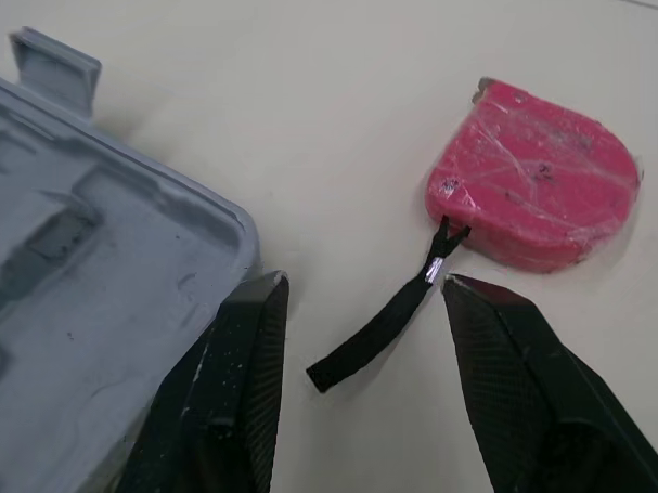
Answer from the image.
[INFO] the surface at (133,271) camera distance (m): 0.13
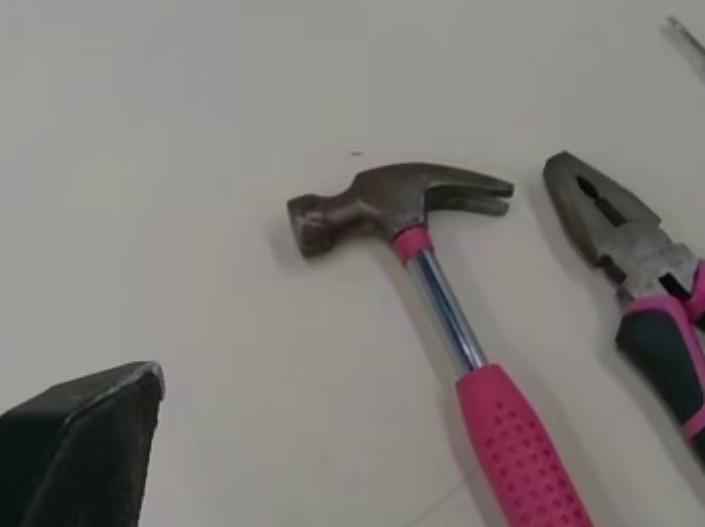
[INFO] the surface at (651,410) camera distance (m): 0.24
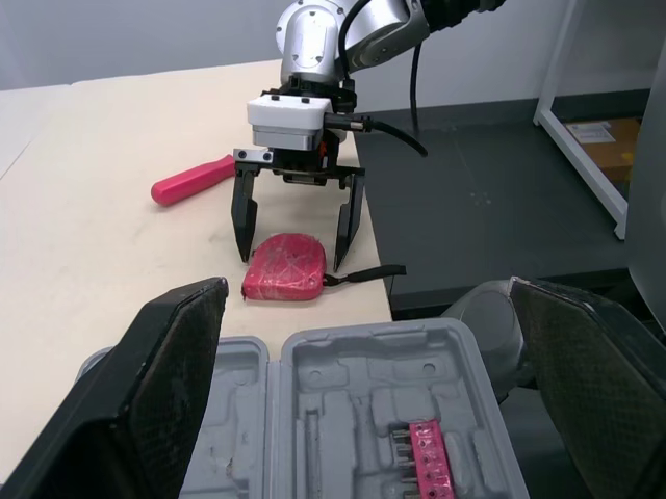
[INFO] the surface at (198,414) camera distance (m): 0.08
